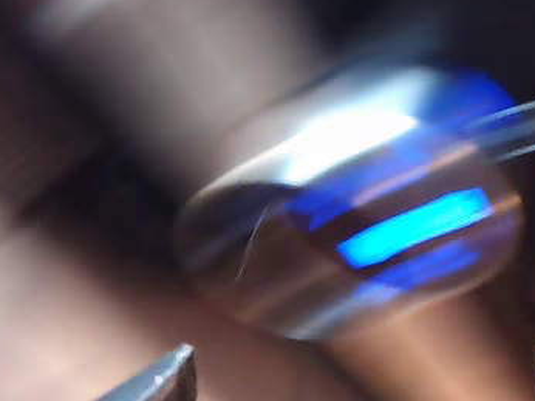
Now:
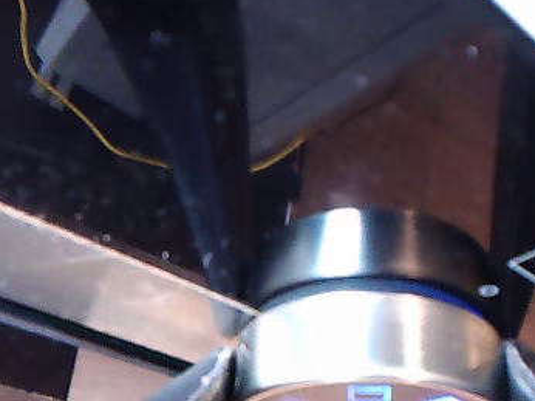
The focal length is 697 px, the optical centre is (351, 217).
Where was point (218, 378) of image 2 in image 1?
moved
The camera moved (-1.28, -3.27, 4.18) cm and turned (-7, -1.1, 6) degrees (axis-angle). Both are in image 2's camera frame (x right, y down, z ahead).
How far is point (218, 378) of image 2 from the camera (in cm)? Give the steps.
In image 1: it moved, so can't triangulate
Depth ≈ 11.7 cm
